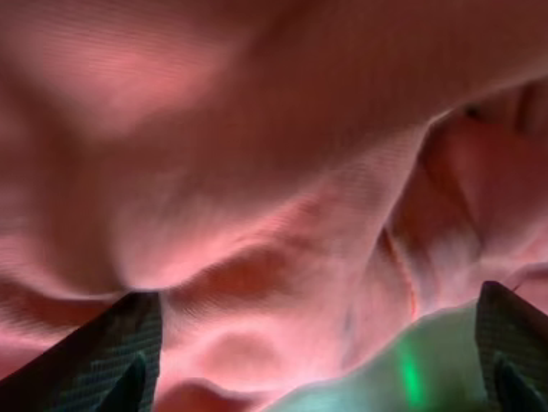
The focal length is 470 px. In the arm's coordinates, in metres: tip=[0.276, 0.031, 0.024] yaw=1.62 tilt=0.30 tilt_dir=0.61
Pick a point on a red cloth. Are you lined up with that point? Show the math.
Red cloth: pixel (167, 66)
Spot straight below the gripper: (306, 278)
Gap right in the picture: about -0.023 m
Gap up in the picture: about 0.046 m
Picture right, in the arm's axes = (cos(yaw), sin(yaw)) = (cos(1.62), sin(1.62)) = (-0.049, 0.999)
Picture up, in the arm's axes = (-sin(yaw), cos(yaw)) = (-0.999, -0.049)
Move = gap right * picture right + gap up * picture up = -0.023 * (-0.049, 0.999) + 0.046 * (-0.999, -0.049) = (-0.045, -0.025) m
New position = tip + move = (0.276, 0.031) + (-0.045, -0.025) = (0.231, 0.006) m
Length of the move = sqrt((-0.045)^2 + (-0.025)^2) = 0.051 m
Lined up (within 0.02 m)? 0.051 >= 0.02, so no
